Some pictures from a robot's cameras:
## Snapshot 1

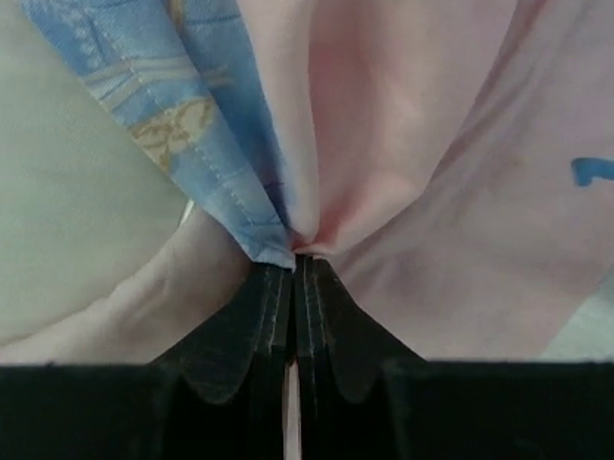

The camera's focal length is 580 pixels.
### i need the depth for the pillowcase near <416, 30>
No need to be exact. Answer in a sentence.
The depth is 12 cm.

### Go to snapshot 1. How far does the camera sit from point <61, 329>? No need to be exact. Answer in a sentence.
The camera is 17 cm from point <61, 329>.

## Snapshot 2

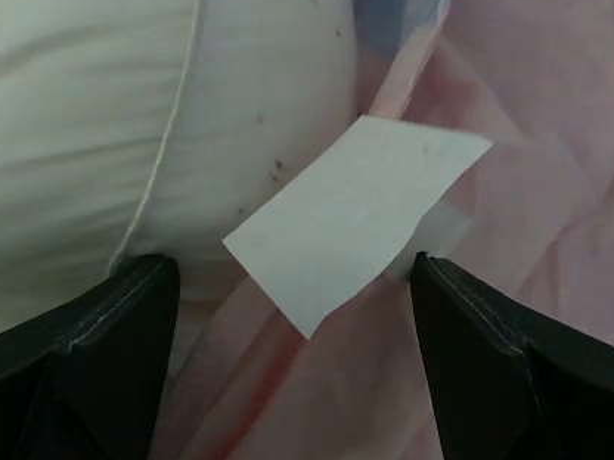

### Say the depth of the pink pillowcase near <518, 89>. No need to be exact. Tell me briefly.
Roughly 24 cm from the viewpoint.

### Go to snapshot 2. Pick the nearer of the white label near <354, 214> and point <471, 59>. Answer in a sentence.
The closer one is the white label near <354, 214>.

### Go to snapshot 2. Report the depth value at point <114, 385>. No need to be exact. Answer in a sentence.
That's 11 cm.

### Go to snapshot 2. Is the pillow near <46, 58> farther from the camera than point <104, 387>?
yes

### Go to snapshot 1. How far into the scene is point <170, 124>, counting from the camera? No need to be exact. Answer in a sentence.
The camera is 14 cm from point <170, 124>.

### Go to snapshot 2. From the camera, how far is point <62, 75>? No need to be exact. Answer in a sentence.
The depth is 12 cm.

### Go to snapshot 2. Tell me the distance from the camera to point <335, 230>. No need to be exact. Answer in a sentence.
It's roughly 13 cm from the lens.

